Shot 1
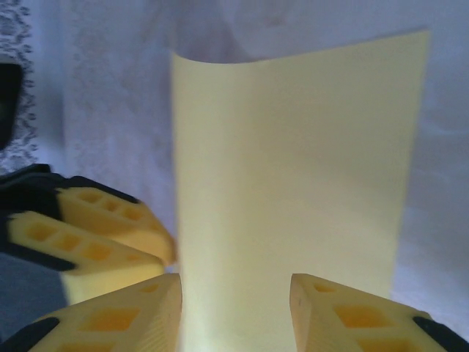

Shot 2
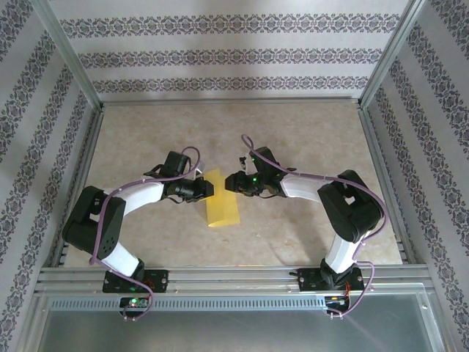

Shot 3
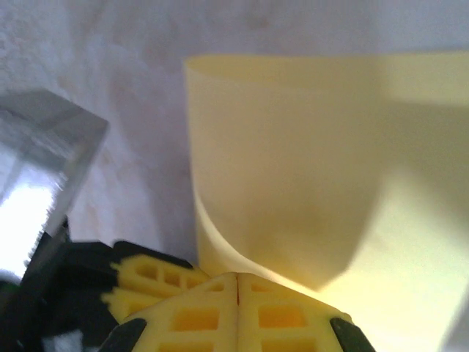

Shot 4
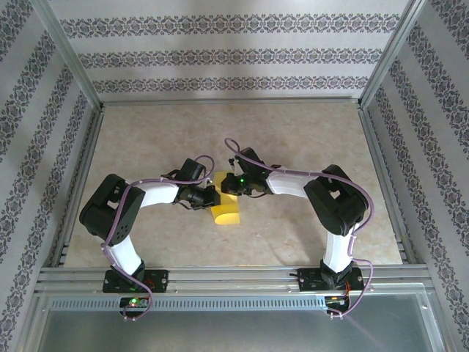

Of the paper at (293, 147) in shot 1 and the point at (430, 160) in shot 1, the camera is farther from the paper at (293, 147) in shot 1.
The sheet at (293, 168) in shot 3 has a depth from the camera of 11 centimetres.
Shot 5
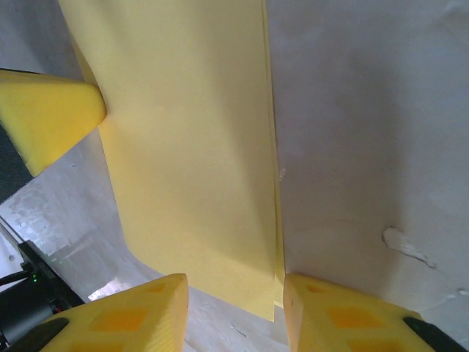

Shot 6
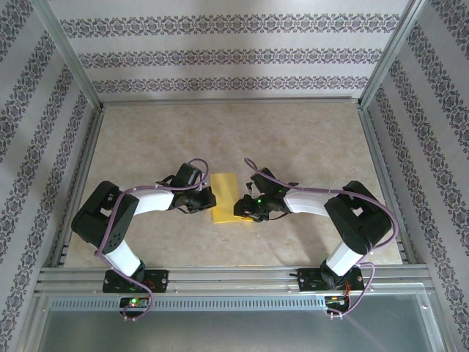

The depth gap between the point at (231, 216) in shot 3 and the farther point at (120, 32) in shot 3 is 4 centimetres.
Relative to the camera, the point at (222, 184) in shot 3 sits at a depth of 13 centimetres.
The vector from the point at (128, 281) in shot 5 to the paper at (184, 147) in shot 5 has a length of 13 centimetres.
